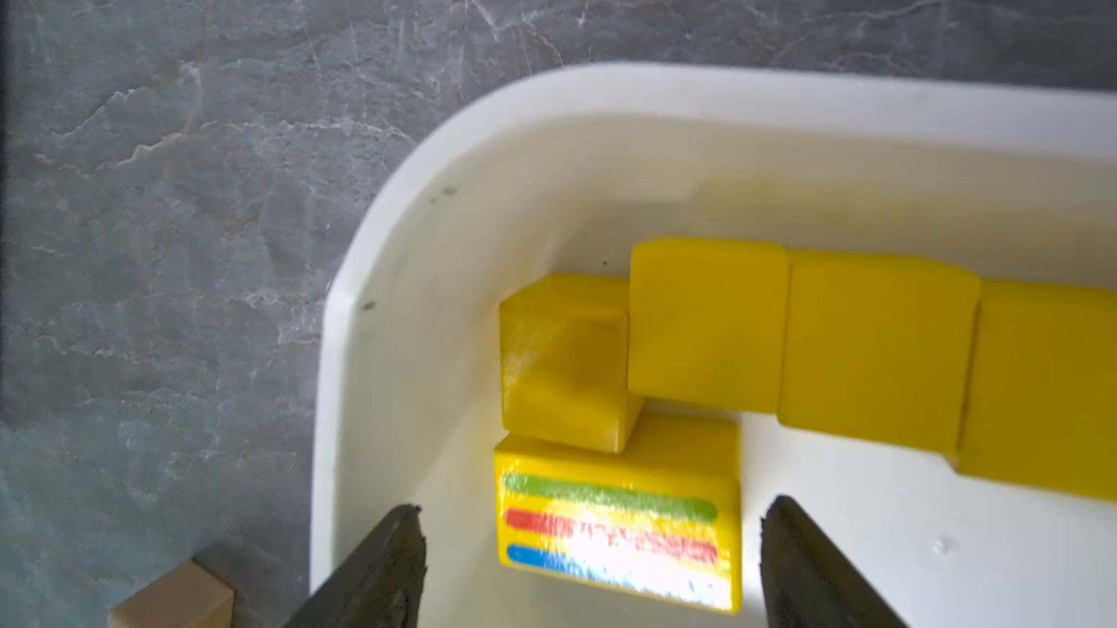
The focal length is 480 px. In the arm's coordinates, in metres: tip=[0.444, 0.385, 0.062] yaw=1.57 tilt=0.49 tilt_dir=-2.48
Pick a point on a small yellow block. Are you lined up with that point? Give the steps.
Small yellow block: pixel (883, 312)
Spot straight below the gripper: (605, 510)
Gap right in the picture ≈ 0.052 m
Gap up in the picture ≈ 0.045 m
Picture right, in the arm's axes = (cos(yaw), sin(yaw)) = (cos(1.57), sin(1.57)) = (0.001, 1.000)
Picture up, in the arm's axes = (-sin(yaw), cos(yaw)) = (-1.000, 0.001)
Move = gap right * picture right + gap up * picture up = 0.052 * (0.001, 1.000) + 0.045 * (-1.000, 0.001) = (-0.045, 0.052) m
Goal = tip + move = (0.444, 0.385) + (-0.045, 0.052) = (0.399, 0.437) m
Distance to move = sqrt((-0.045)^2 + 0.052^2) = 0.069 m
Lined up (within 0.02 m)? 0.069 >= 0.02, so no
